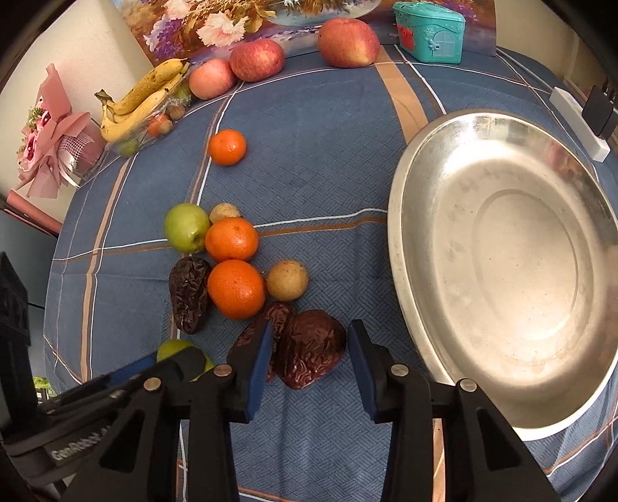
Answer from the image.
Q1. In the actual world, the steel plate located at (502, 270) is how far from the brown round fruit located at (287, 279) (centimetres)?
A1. approx 13.7 centimetres

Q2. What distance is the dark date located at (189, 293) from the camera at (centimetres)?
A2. Approximately 14.6 centimetres.

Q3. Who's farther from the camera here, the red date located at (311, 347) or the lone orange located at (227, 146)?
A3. The lone orange is the more distant one.

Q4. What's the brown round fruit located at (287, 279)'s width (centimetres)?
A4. I'd estimate 2.5 centimetres.

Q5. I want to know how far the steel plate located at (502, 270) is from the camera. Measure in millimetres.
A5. The steel plate located at (502, 270) sits about 115 millimetres away.

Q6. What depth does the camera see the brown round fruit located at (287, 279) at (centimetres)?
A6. About 13.1 centimetres.

